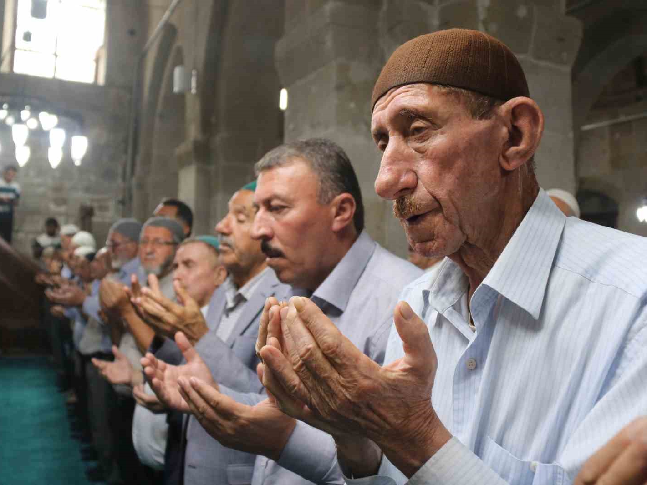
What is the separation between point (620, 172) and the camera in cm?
1244

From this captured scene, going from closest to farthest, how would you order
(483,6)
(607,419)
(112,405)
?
(607,419)
(483,6)
(112,405)

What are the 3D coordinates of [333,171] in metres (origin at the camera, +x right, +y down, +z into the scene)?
(0.04, -0.26, 2.25)

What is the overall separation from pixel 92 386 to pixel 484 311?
4.07 meters

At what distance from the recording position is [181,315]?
85.2 inches

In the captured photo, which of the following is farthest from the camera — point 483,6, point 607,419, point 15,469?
point 15,469

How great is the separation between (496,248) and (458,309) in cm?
15

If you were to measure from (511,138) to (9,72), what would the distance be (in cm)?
1535

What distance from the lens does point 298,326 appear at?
1000mm

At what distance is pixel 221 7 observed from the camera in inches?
292

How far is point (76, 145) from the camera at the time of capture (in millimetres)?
9292

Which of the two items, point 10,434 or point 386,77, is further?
point 10,434

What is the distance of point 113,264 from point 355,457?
4823mm

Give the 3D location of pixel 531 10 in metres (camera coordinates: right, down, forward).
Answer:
(1.09, -1.22, 3.26)

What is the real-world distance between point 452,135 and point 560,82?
8.21 feet

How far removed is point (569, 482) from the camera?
950 mm

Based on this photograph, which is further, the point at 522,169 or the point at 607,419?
the point at 522,169

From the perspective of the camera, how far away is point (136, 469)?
379cm

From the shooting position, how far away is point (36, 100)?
29.1 ft

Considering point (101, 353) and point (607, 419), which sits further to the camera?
point (101, 353)

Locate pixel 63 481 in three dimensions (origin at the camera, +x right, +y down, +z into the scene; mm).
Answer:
(-1887, 1736, 4435)

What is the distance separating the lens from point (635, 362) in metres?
0.93

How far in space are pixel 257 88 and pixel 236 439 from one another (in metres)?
6.17
